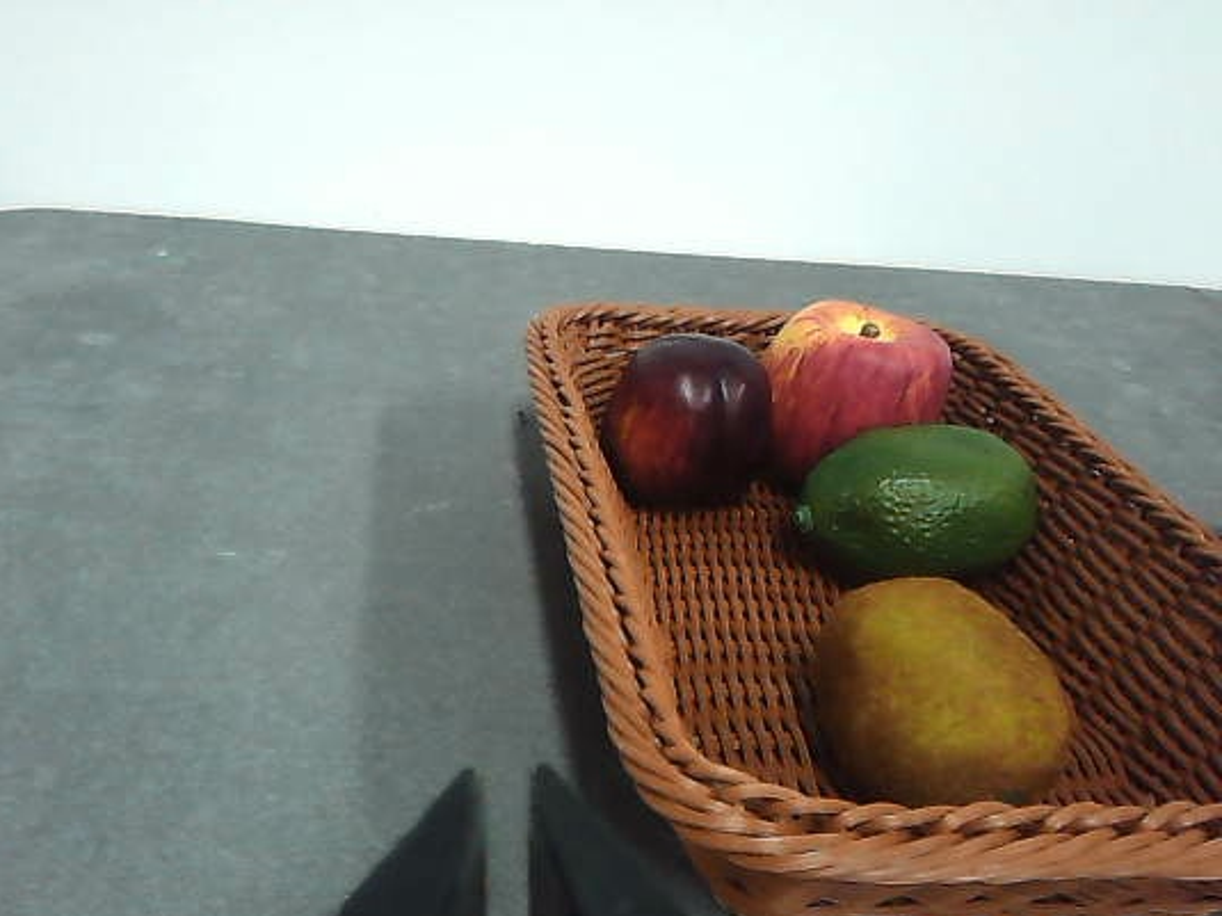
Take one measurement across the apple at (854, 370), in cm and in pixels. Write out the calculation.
Real span ≈ 6.7 cm
Edge pixels: (770, 406), (938, 335)
Apparent span = √((938 − 770)² + (406 − 335)²) = 182 px
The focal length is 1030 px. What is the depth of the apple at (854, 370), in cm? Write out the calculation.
Distance = focal length × real span ÷ apparent span = 1030 × 6.7 ÷ 182 = 37.9 cm
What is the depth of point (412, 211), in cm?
69.5
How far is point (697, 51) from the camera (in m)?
0.649
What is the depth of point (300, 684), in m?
0.310
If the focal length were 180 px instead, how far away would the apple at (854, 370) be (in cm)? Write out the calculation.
Distance = focal length × real span ÷ apparent span = 180 × 6.7 ÷ 182 = 6.6 cm
